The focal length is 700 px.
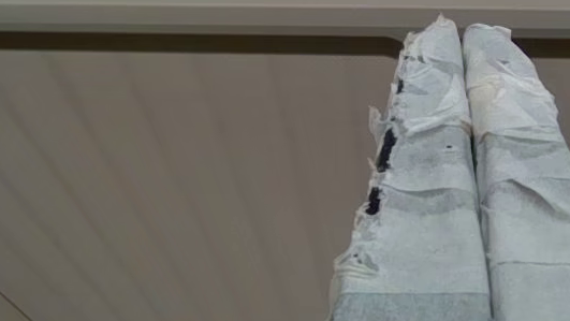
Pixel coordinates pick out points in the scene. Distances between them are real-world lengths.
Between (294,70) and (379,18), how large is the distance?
6.4 centimetres

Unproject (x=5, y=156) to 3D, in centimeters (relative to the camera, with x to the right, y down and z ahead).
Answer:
(-18.9, -0.5, 52.5)

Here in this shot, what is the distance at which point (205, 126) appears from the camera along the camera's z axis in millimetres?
460

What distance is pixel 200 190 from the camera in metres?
0.53

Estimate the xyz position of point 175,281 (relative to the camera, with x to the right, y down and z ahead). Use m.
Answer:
(-0.094, 0.108, 0.672)

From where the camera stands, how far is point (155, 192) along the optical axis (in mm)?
540

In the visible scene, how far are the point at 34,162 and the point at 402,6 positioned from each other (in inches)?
11.75

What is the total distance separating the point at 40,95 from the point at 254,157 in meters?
0.14

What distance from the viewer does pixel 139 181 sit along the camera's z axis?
0.53 metres

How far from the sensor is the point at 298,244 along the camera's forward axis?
58.2 cm

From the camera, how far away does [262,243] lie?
23.08 inches

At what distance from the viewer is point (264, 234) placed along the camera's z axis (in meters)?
0.57

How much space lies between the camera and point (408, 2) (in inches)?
14.03

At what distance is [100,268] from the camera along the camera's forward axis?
0.67 m

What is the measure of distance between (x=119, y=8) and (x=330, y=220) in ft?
0.77

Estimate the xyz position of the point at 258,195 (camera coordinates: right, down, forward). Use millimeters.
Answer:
(-17, 25, 524)
